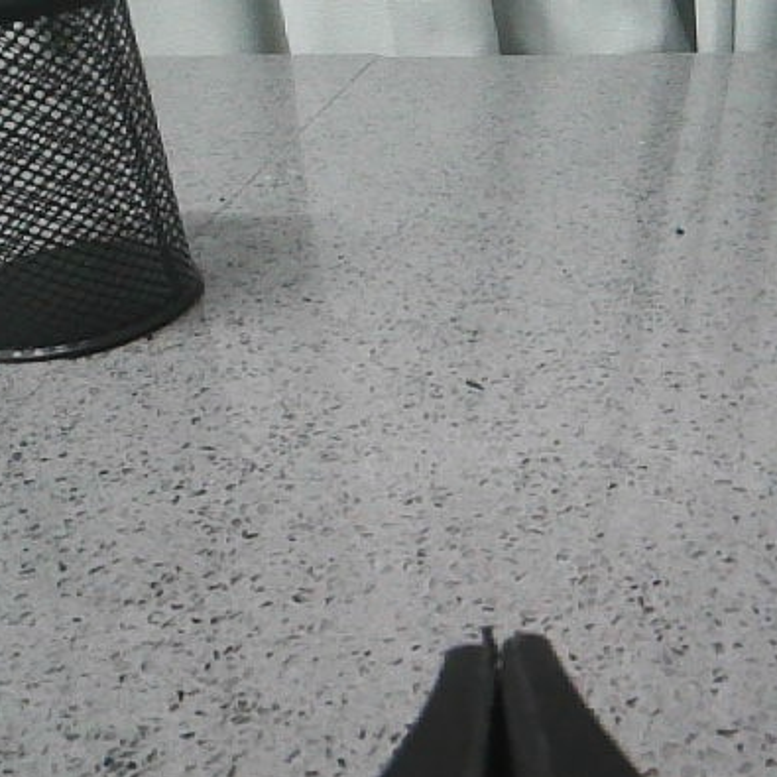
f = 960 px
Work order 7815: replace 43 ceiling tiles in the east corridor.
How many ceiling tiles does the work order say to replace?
The work order says to replace 43 ceiling tiles.
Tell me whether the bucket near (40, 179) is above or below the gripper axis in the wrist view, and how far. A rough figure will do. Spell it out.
forty-seven millimetres up
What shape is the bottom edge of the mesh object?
The bottom edge of the mesh object is round.
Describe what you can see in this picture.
A black mesh container stands on a shiny, speckled grey surface, with pale folded material in the background and dark gripper fingertips at the bottom.
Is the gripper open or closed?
Closed, or very nearly
